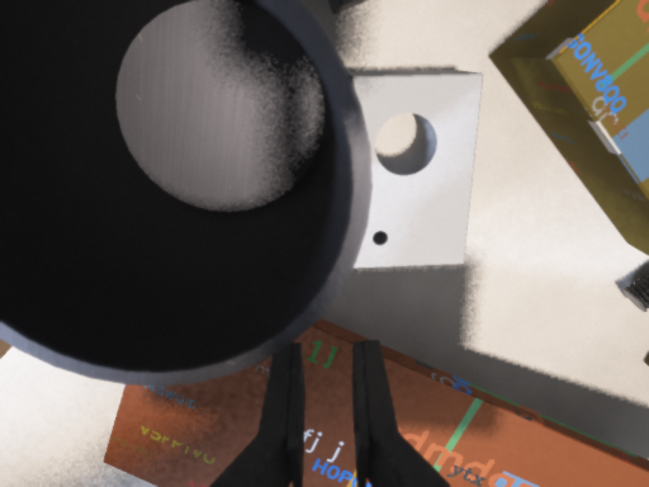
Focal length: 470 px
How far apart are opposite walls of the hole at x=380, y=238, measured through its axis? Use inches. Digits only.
0.2

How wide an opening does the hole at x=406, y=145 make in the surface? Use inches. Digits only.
0.7

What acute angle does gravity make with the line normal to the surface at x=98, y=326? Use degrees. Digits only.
90

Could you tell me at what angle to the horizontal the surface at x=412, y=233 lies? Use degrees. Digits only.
0

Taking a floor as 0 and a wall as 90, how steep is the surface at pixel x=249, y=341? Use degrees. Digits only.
90

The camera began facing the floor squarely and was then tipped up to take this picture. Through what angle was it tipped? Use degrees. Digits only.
23

